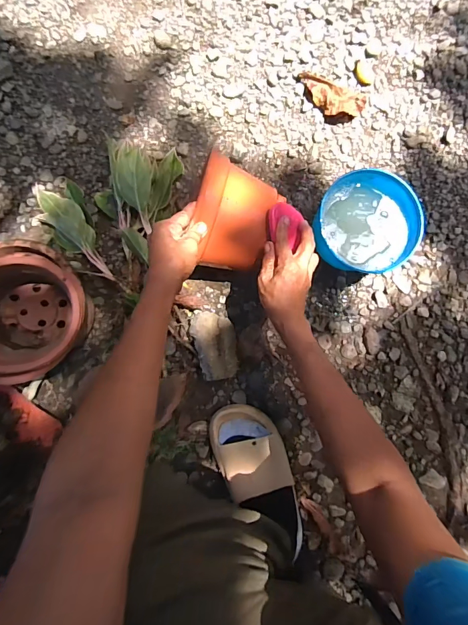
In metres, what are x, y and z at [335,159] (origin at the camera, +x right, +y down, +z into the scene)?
(0.195, -0.295, 0.689)

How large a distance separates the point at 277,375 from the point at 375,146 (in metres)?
0.47

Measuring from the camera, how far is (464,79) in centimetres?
68.7

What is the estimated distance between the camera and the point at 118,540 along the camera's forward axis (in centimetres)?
26.9

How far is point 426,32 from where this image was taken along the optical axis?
0.69 metres

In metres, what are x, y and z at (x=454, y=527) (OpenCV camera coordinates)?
(0.372, 0.356, 0.648)

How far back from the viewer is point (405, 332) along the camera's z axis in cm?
66.6

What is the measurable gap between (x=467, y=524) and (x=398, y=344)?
0.32m

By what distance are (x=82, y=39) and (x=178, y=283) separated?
2.046 feet

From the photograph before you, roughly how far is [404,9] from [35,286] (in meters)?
0.88

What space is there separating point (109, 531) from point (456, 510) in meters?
0.62

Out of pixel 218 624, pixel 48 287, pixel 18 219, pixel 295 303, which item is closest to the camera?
pixel 218 624

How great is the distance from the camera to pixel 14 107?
711 mm

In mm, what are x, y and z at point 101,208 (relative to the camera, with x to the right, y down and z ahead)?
(-239, -194, 688)

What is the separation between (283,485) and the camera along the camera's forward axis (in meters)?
0.61

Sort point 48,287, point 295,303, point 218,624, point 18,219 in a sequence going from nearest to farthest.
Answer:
point 218,624, point 295,303, point 48,287, point 18,219

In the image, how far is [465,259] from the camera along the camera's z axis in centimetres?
67.1

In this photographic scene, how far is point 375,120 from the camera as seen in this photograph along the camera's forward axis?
2.269 feet

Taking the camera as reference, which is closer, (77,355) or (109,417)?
(109,417)

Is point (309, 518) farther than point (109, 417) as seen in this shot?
Yes

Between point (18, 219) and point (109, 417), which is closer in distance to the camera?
point (109, 417)

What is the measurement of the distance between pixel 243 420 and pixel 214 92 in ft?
2.00

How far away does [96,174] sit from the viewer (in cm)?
70.0
